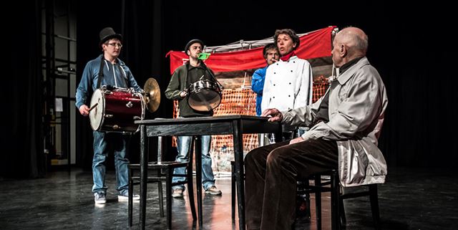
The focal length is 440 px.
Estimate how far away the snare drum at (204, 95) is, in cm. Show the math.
Edges: (187, 96), (221, 96)
True size ≈ 29.4 cm
Size in the image = 221 - 187 = 34 px
Distance = focal length × true size / size in the image = 440 × 29.4 / 34 = 380.5 cm
